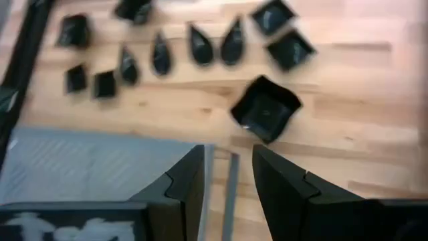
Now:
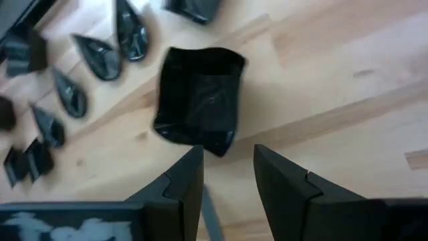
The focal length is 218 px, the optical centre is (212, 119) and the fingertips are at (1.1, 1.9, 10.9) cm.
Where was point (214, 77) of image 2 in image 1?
[273, 101]
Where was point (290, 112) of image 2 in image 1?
[306, 140]
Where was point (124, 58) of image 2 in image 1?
[217, 57]
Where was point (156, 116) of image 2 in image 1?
[233, 106]
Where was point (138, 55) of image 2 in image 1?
[228, 60]
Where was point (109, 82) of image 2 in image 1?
[197, 64]
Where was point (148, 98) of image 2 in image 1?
[224, 90]
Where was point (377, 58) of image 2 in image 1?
[357, 135]
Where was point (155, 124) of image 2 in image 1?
[233, 110]
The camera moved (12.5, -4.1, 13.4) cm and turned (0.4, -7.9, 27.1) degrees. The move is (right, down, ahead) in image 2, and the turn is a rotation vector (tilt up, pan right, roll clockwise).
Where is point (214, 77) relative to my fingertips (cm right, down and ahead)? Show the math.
Same point in image 1: (273, 101)
Lens distortion: small
With the camera's turn undone = (273, 101) rotated by (-0.4, 7.9, -27.1) degrees = (290, 68)
Parallax in x = 290 - 214 = 76 px
Pixels from centre = 290 - 212 = 78 px
Depth = (focal length × move right - pixels from centre × move ahead) / parallax = (218 × 12.5 - 78 × 13.4) / 76 = (2725 - 1045.2) / 76 = 1679.8 / 76 = 22.1 cm
Right of the camera = (x - centre x) × depth / focal length = (214 - 212) × 22.1 / 218 = 0.2 cm
Down from the camera = (y - centre y) × depth / focal length = (77 - 119) × 22.1 / 218 = -4.3 cm
Offset = (right, down, depth) - fingertips = (0.2, -4.3, 22.1) - (1.1, 1.9, 10.9) = (-0.9, -6.2, 11.2) cm
If I closed now, would that point be between the fingertips? no
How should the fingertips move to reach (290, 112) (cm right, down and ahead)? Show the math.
Same point in image 1: (306, 140)
Lens distortion: small
With the camera's turn undone = (306, 140) rotated by (-0.4, 7.9, -27.1) degrees = (343, 87)
Parallax in x = 343 - 290 = 53 px
Pixels from centre = 343 - 212 = 131 px
Depth = (focal length × move right - pixels from centre × move ahead) / parallax = (218 × 12.5 - 131 × 13.4) / 53 = (2725 - 1755.4) / 53 = 969.6 / 53 = 18.3 cm
Right of the camera = (x - centre x) × depth / focal length = (290 - 212) × 18.3 / 218 = 6.5 cm
Down from the camera = (y - centre y) × depth / focal length = (112 - 119) × 18.3 / 218 = -0.6 cm
Offset = (right, down, depth) - fingertips = (6.5, -0.6, 18.3) - (1.1, 1.9, 10.9) = (5.4, -2.5, 7.4) cm
If I closed now, would that point be between the fingertips? no
